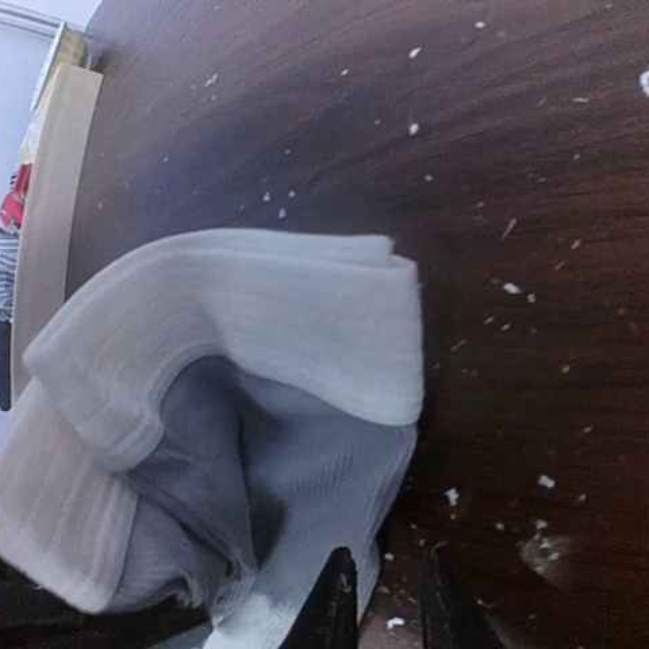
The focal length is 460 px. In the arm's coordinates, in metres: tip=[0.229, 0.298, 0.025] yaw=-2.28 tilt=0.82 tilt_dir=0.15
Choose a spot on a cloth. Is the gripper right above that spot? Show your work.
Cloth: pixel (219, 404)
Where the gripper would land: (432, 543)
Error right in the picture ≈ -0.053 m
Error up in the picture ≈ 0.035 m
Picture right, in the arm's axes = (cos(yaw), sin(yaw)) = (cos(-2.28), sin(-2.28)) = (-0.651, -0.759)
Picture up, in the arm's axes = (-sin(yaw), cos(yaw)) = (0.759, -0.651)
Move = error right * picture right + error up * picture up = -0.053 * (-0.651, -0.759) + 0.035 * (0.759, -0.651) = (0.061, 0.017) m
Target = tip + move = (0.229, 0.298) + (0.061, 0.017) = (0.290, 0.315) m
Length of the move = sqrt(0.061^2 + 0.017^2) = 0.063 m
Lined up (within 0.02 m)? 0.063 >= 0.02, so no
